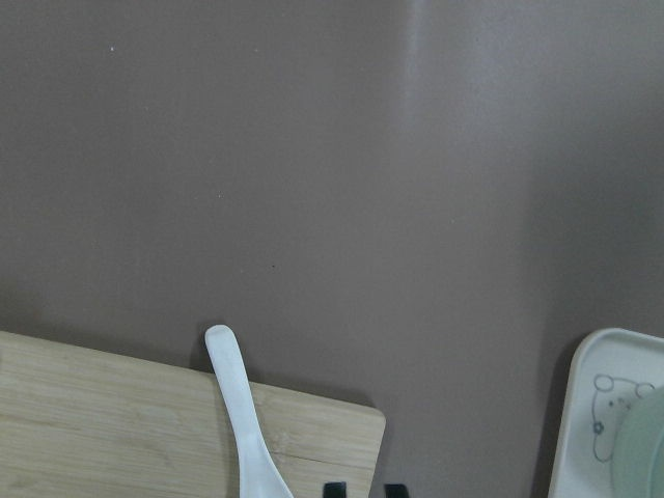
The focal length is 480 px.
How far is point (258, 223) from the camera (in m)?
0.297
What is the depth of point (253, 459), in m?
0.273
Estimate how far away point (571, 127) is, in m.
0.359
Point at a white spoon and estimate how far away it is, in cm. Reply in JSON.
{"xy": [261, 481], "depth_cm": 27.6}
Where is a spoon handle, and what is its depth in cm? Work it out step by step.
Position in the image: (220, 337)
Opposite edges: (216, 326), (250, 436)
Size in pixels = √((250 − 216)² + (436 − 326)²) = 115 px
Actual size ≈ 6.5 cm
Depth = focal length × actual size / size in pixels = 480 × 6.5 / 115 = 27.1 cm
